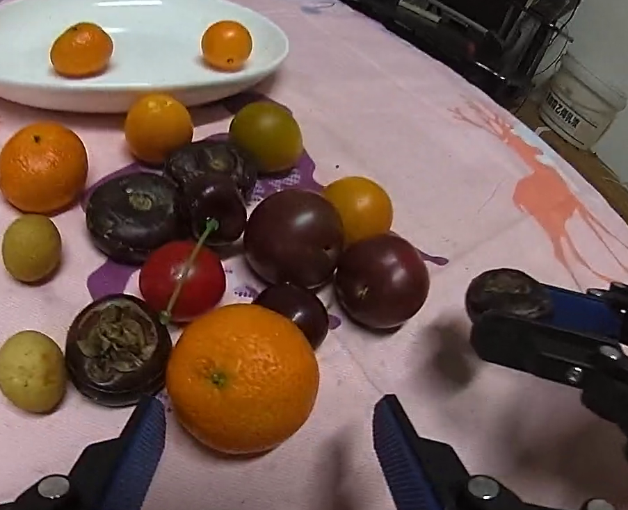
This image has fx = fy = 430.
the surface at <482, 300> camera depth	14.8 cm
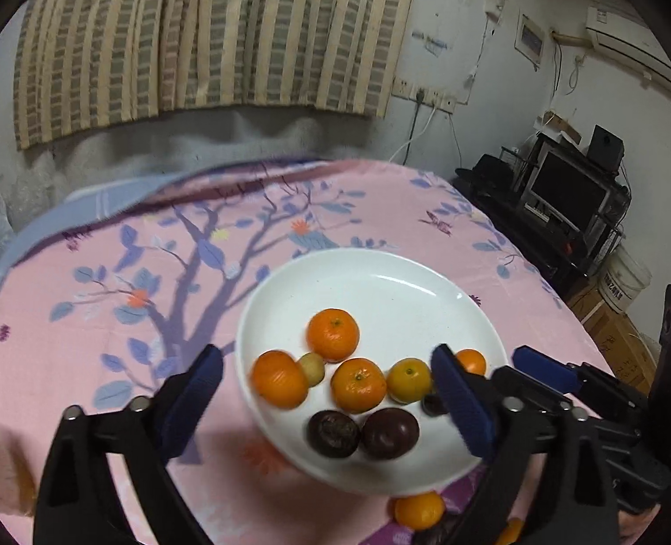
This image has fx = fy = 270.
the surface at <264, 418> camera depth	15.5 cm
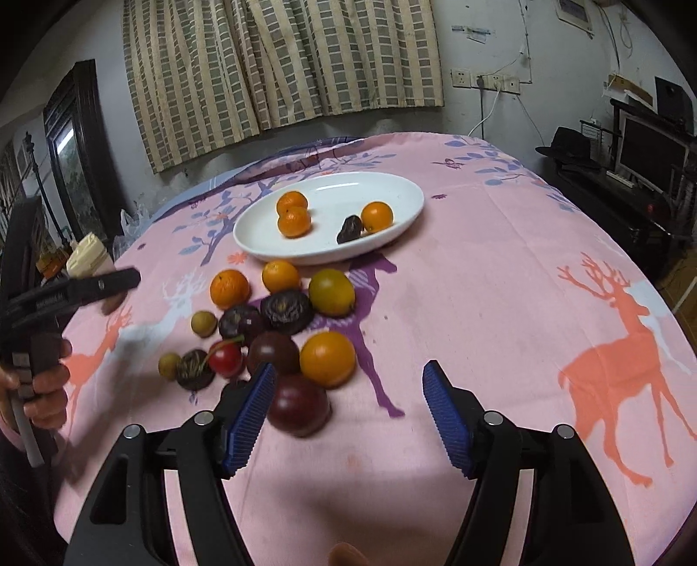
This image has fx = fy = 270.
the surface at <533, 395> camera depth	13.9 cm
